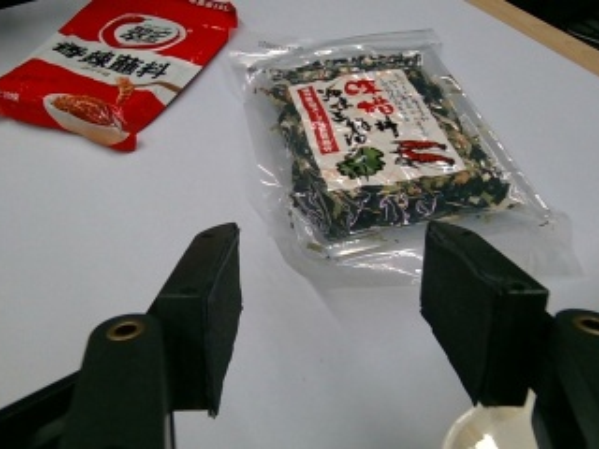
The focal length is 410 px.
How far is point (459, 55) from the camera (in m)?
0.377
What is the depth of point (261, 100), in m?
0.326
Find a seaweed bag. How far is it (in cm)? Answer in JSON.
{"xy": [380, 154], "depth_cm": 28.0}
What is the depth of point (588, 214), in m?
0.271
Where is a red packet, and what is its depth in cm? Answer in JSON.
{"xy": [94, 85], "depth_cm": 33.0}
